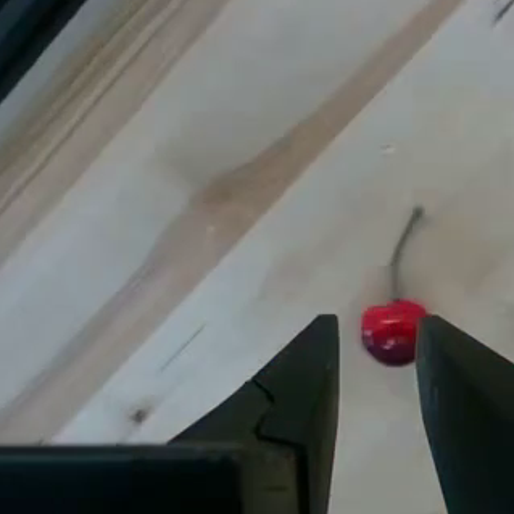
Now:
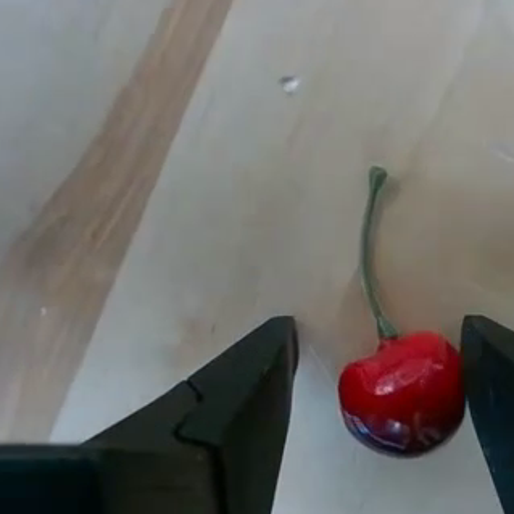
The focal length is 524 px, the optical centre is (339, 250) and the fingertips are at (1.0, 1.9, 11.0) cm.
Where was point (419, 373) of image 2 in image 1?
[402, 318]
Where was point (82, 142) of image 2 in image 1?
[266, 142]
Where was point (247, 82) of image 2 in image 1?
[364, 143]
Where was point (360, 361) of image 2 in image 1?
[377, 306]
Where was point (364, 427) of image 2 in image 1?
[371, 341]
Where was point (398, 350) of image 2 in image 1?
[397, 306]
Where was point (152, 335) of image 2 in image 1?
[264, 261]
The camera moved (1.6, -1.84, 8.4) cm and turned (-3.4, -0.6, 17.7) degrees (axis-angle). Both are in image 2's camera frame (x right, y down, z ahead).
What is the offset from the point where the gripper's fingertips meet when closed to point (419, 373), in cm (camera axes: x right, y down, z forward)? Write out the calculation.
In image 1: (402, 318)
Lens distortion: small
Without the rotation = (402, 318) rotated by (3.4, 0.6, -17.7) degrees = (420, 264)
Parallax in y = 264 − 373 = -109 px
Pixels from centre = 264 − 250 = 14 px
Depth = (focal length × move down − pixels from centre × move ahead) / parallax = (524 × (-1.84) − 14 × 8.4) / (-109) = (-964.16 − 117.6) / (-109) = -1081.76 / (-109) = 9.9 cm
Right of the camera = (x − centre x) × depth / focal length = (419 − 339) × 9.9 / 524 = 1.5 cm
Down from the camera = (y − centre y) × depth / focal length = (373 − 250) × 9.9 / 524 = 2.3 cm
From the fingertips = (right, down, depth) − fingertips = (1.5, 2.3, 9.9) − (1.0, 1.9, 11.0) = (0.5, 0.4, -1.1) cm
Is that point where the fingertips would close? yes
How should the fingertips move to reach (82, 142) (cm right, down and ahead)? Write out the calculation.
In image 1: (266, 142)
Lens distortion: small
Without the rotation = (266, 142) rotated by (3.4, 0.6, -17.7) degrees = (236, 137)
Parallax in x = 236 − 82 = 154 px
Pixels from centre = 236 − 339 = -103 px
Depth = (focal length × move right − pixels from centre × move ahead) / parallax = (524 × 1.6 − (-103) × 8.4) / 154 = (838.4 − (-865.2)) / 154 = 1703.6 / 154 = 11.1 cm
Right of the camera = (x − centre x) × depth / focal length = (82 − 339) × 11.1 / 524 = -5.4 cm
Down from the camera = (y − centre y) × depth / focal length = (142 − 250) × 11.1 / 524 = -2.3 cm
From the fingertips = (right, down, depth) − fingertips = (-5.4, -2.3, 11.1) − (1.0, 1.9, 11.0) = (-6.4, -4.2, 0.1) cm
Is that point where the fingertips would close? no
